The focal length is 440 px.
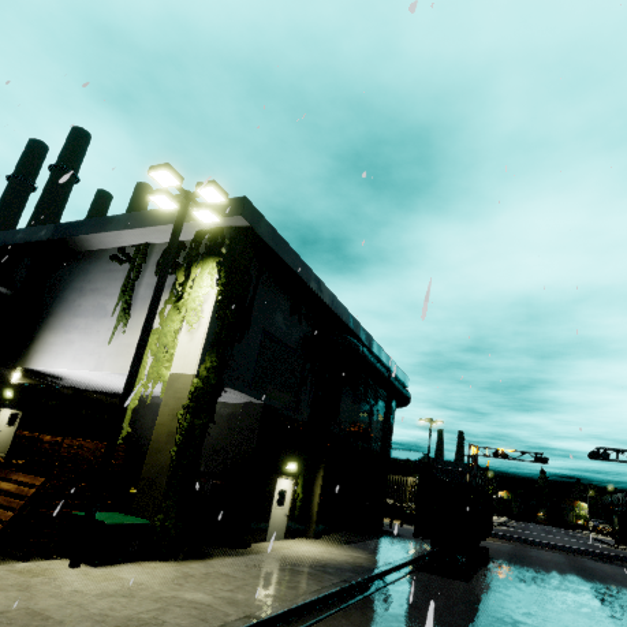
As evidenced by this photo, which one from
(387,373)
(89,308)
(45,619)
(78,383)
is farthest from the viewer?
(387,373)

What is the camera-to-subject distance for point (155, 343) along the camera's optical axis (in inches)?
574

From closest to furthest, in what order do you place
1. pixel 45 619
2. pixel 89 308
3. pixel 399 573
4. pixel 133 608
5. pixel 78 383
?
pixel 45 619 < pixel 133 608 < pixel 399 573 < pixel 89 308 < pixel 78 383

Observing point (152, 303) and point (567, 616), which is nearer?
point (152, 303)

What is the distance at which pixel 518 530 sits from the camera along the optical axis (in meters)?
63.5

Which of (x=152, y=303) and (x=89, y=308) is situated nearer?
(x=152, y=303)

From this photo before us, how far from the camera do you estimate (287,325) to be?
18554 millimetres

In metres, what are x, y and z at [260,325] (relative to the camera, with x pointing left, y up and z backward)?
(2.01, -0.49, -16.72)

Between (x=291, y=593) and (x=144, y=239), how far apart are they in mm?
12723

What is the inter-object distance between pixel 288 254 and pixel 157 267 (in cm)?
471

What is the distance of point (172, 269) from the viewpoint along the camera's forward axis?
15606mm

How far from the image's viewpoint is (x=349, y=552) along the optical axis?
56.9 feet

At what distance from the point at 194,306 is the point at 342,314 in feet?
29.1

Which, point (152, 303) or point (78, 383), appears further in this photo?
point (78, 383)

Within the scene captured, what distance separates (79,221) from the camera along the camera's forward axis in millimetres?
17557

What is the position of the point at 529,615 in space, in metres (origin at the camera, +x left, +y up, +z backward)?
(-6.48, -9.08, -12.45)

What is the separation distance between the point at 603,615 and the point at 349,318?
49.0ft

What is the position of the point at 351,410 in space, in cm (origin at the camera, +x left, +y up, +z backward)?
(-225, -569, -2523)

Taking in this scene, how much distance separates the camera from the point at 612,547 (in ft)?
188

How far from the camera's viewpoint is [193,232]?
15.4 metres

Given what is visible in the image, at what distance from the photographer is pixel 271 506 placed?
677 inches

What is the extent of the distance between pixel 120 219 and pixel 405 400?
20.7 meters

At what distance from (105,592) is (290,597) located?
153 inches
